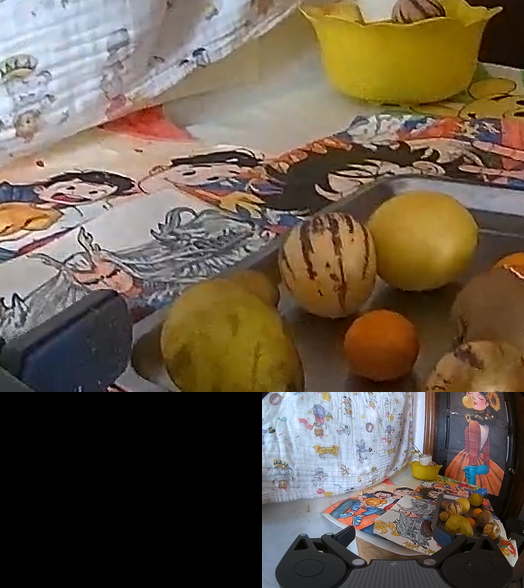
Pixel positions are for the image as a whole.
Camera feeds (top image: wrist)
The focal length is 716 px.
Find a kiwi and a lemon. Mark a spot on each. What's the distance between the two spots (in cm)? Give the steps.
Kiwi: at (522, 314), depth ≈ 28.1 cm
Lemon: at (422, 241), depth ≈ 37.0 cm
Difference in the image plane ≈ 3.8 cm
Depth difference = 37.0 - 28.1 = 8.9 cm
Straight-line distance = √(difference in the image plane² + depth difference²) = √(3.8² + 8.9²) = 9.7 cm
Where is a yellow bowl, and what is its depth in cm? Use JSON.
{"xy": [401, 52], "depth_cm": 72.7}
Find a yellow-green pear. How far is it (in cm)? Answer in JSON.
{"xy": [234, 350], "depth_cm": 25.9}
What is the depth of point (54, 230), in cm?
45.3
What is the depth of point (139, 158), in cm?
61.8
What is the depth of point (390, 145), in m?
0.658
